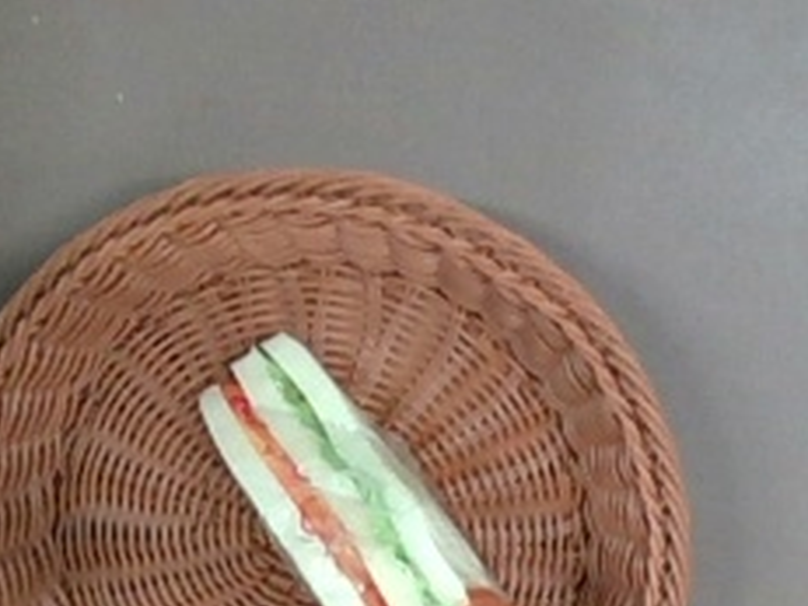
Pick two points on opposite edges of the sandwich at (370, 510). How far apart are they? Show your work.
Real size ≈ 5.2 cm
Opposite edges: (294, 564), (417, 478)
Size in the image = √((417 − 294)² + (564 − 478)²) = 150 px
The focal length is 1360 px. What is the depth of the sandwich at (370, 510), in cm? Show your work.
Depth = focal length × real size ÷ size in the image = 1360 × 5.2 ÷ 150 = 47.1 cm
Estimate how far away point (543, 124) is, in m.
0.532
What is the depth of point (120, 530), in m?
0.561
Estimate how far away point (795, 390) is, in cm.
55.0
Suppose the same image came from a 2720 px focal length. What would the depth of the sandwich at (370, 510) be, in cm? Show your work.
Depth = focal length × real size ÷ size in the image = 2720 × 5.2 ÷ 150 = 94.3 cm
